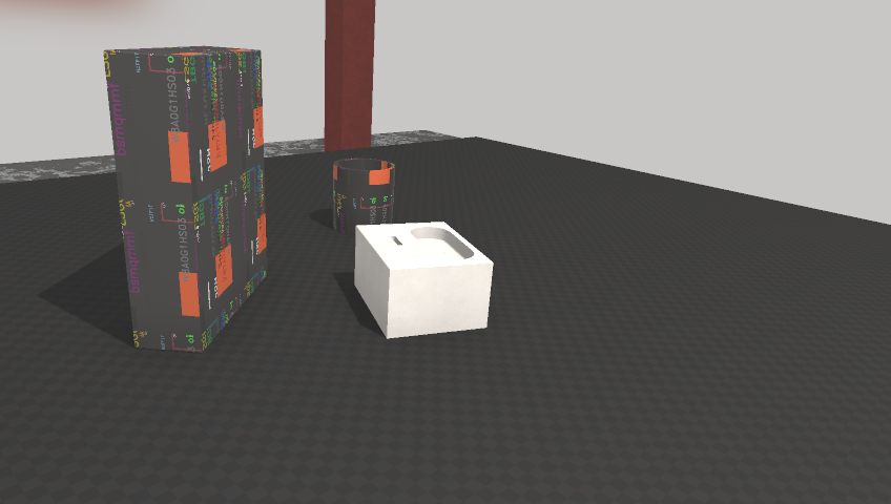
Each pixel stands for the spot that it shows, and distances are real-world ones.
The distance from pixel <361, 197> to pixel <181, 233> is 0.299 metres.
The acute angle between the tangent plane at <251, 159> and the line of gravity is 0 degrees.
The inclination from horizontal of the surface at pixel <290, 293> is 0 degrees.
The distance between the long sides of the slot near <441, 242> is 0.037 metres.
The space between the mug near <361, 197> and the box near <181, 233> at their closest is 0.145 metres.
